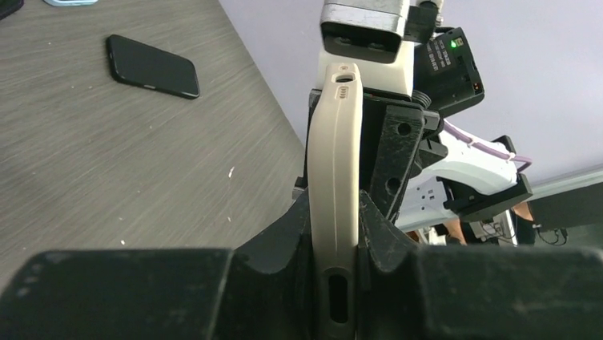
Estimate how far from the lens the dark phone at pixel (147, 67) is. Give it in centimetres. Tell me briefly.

The depth of the dark phone at pixel (147, 67) is 53.3 cm.

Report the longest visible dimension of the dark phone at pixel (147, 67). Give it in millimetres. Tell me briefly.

Judging from the image, the dark phone at pixel (147, 67) is about 149 mm long.

